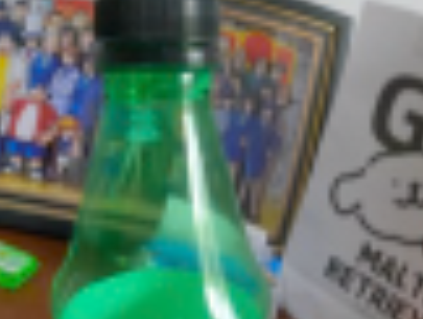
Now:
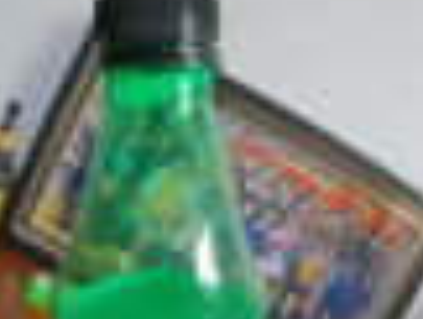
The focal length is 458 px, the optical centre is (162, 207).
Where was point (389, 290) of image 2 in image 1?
[298, 121]
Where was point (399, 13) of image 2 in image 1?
out of view
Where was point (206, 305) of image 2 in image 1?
moved
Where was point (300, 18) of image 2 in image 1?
out of view
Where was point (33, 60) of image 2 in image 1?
out of view
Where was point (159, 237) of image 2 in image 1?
moved
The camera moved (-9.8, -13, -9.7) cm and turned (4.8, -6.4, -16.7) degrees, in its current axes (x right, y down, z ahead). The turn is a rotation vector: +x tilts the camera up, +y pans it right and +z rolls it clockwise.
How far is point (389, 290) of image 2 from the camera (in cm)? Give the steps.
Same point in image 1: (298, 121)
Lens distortion: too large to triangulate
Depth ≈ 64.4 cm
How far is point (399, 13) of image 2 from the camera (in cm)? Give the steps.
Same point in image 1: out of view, so can't triangulate
Depth ≈ 60.1 cm
